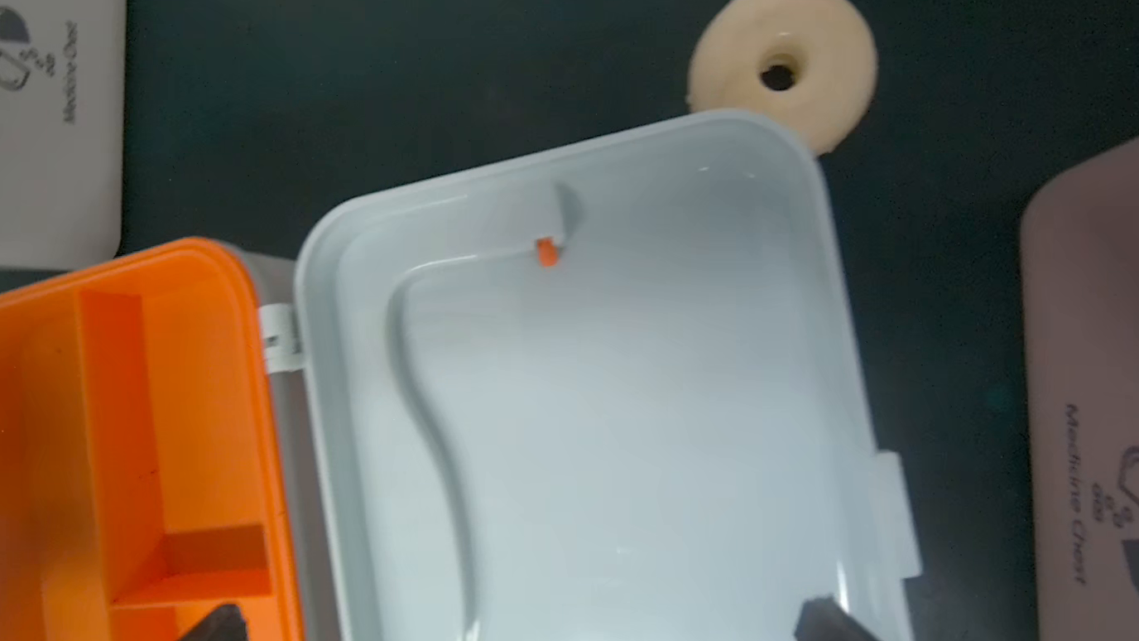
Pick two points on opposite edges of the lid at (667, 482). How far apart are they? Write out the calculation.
Physical span ≈ 16.2 cm
Edges: (330, 530), (882, 453)
Span in the image = √((882 - 330)² + (530 - 453)²) = 557 px
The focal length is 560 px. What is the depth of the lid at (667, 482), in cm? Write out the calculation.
Distance = focal length × physical span / span in the image = 560 × 16.2 / 557 = 16.3 cm
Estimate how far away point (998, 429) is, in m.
0.222
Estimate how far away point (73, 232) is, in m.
0.343
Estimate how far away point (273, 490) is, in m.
0.171
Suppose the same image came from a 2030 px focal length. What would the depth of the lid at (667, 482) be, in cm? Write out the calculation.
Distance = focal length × physical span / span in the image = 2030 × 16.2 / 557 = 59.0 cm
